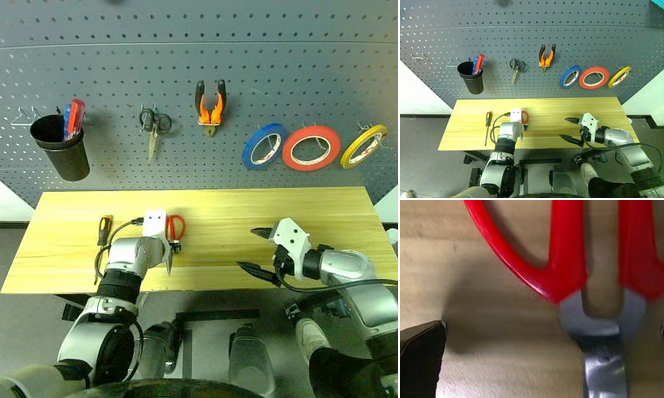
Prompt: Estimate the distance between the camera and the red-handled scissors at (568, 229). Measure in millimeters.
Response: 96 mm

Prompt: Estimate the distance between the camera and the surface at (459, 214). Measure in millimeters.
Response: 101 mm

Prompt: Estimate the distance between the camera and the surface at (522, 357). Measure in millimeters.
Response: 103 mm

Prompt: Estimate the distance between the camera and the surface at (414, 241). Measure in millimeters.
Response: 101 mm

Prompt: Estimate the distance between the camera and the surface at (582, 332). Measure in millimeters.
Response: 97 mm

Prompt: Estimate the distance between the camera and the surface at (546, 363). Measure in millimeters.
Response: 103 mm

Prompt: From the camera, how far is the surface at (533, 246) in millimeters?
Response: 100 mm

